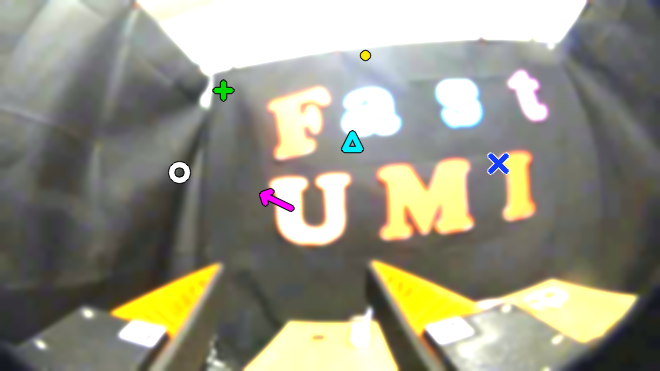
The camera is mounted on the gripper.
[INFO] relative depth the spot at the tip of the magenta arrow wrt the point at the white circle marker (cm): 14.0
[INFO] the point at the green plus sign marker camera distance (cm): 117.9
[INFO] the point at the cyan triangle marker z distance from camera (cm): 105.9
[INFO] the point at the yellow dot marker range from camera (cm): 115.1
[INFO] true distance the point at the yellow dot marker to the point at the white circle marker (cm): 102.8
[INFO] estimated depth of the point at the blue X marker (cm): 98.1
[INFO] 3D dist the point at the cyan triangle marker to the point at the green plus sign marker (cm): 70.5
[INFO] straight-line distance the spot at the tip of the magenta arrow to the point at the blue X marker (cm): 99.0
